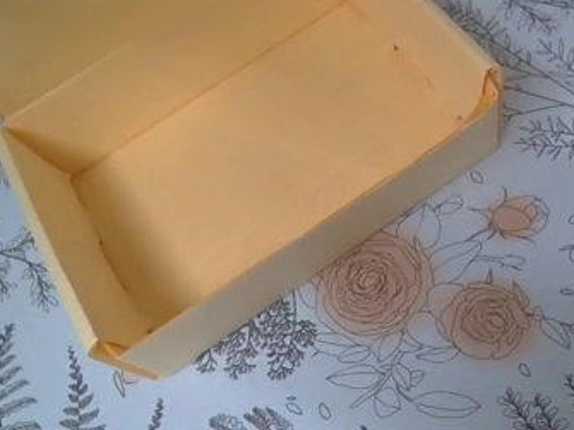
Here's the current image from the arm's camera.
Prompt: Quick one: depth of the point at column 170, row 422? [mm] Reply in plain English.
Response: Approximately 231 mm.

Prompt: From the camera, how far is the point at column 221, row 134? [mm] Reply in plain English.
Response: It's 274 mm away.

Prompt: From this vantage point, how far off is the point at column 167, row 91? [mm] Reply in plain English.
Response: It's about 274 mm away.

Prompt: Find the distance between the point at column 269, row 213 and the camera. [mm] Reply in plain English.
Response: Close to 253 mm.

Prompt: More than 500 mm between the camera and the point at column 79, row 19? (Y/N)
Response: N

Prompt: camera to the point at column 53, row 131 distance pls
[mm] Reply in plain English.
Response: The point at column 53, row 131 sits about 262 mm away.

